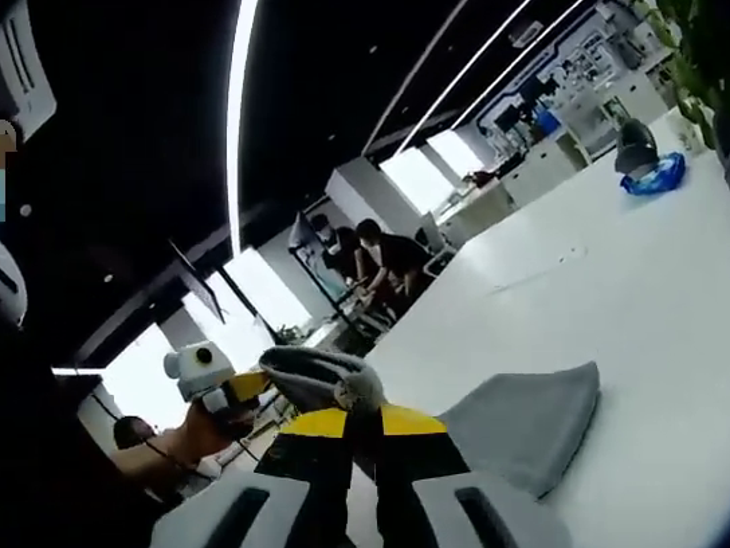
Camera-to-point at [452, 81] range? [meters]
~4.38 m.
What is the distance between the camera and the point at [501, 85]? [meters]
~4.90 m.
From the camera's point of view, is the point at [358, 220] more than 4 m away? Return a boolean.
True
